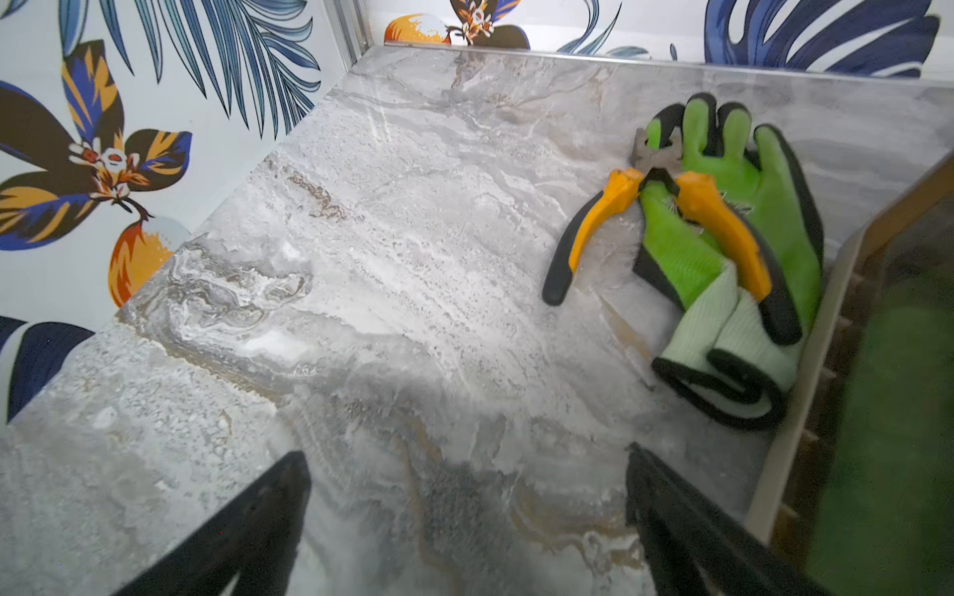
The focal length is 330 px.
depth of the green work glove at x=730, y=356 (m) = 0.135
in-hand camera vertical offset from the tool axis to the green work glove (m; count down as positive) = -0.002
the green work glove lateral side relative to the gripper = right
